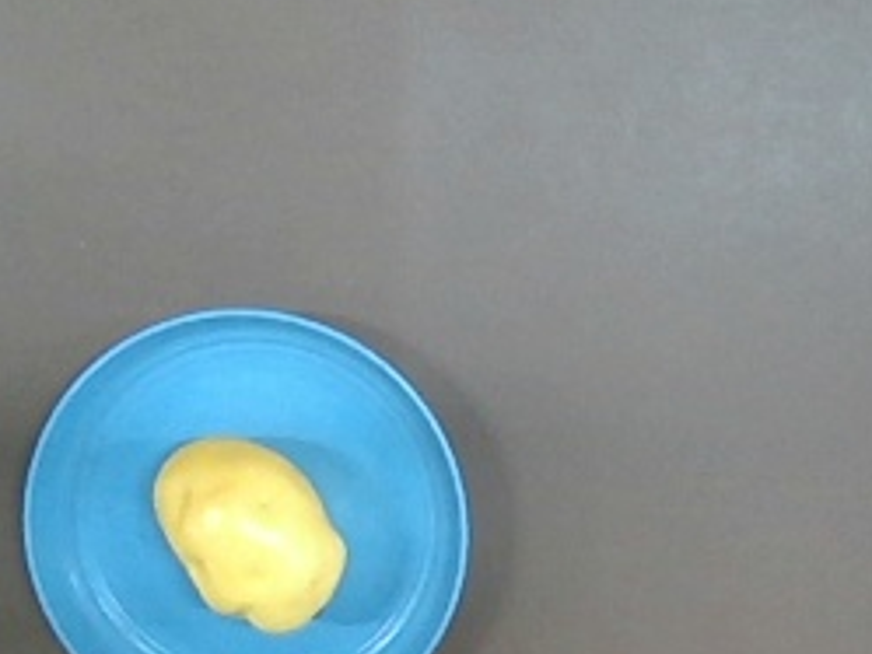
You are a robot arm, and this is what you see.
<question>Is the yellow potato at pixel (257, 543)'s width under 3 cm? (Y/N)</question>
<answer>N</answer>
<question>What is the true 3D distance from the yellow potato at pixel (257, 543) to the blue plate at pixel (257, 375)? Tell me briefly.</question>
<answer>8.2 cm</answer>
